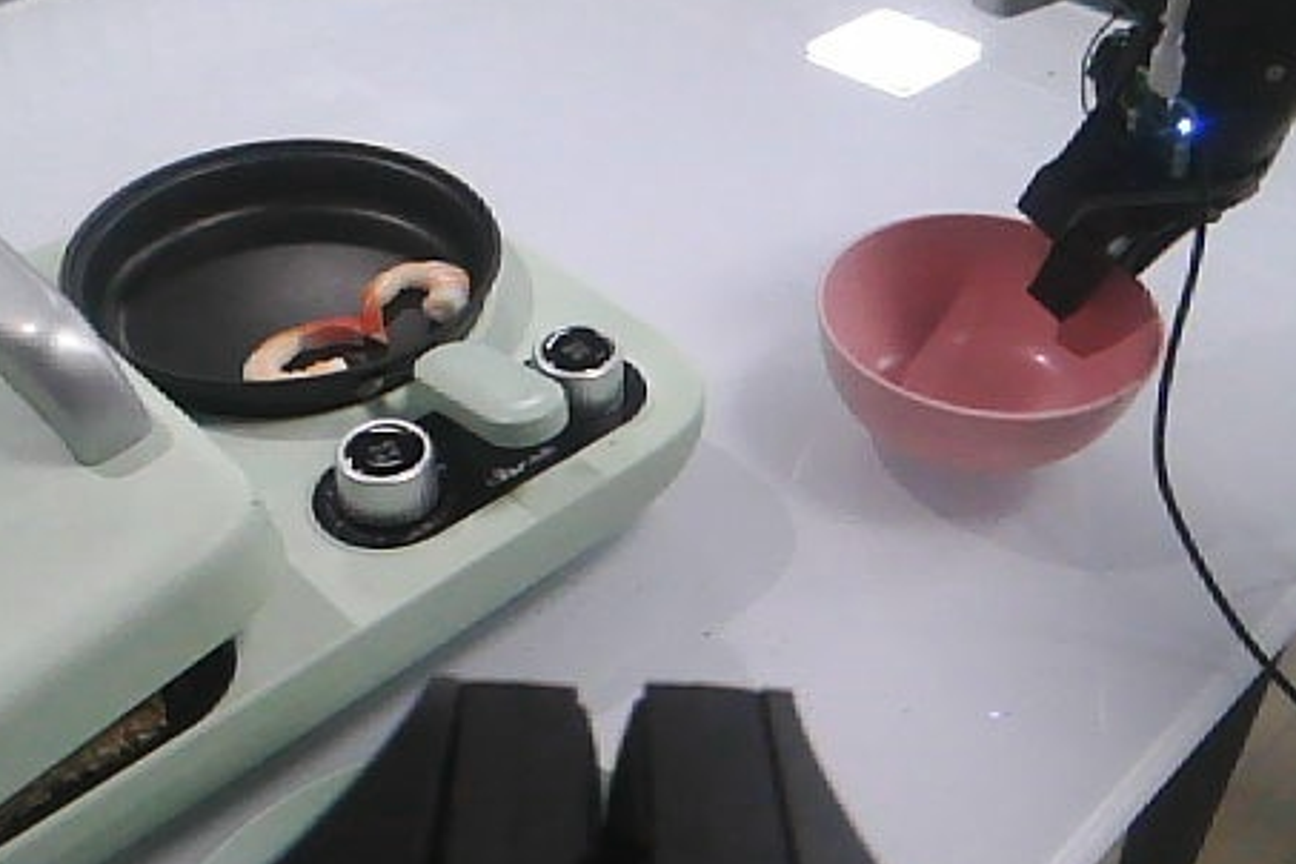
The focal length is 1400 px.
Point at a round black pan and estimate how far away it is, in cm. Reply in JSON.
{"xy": [250, 241], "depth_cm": 59.6}
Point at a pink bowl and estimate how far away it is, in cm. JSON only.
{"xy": [948, 359], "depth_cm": 61.1}
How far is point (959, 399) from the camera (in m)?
0.598
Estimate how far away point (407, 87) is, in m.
0.817
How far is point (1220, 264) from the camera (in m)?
0.689
